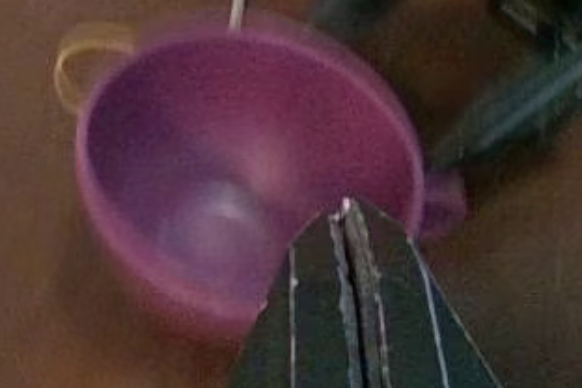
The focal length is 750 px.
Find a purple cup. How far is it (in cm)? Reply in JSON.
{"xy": [224, 137], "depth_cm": 26.2}
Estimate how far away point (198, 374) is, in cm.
23.7
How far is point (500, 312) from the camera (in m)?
0.248
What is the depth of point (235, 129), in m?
0.261
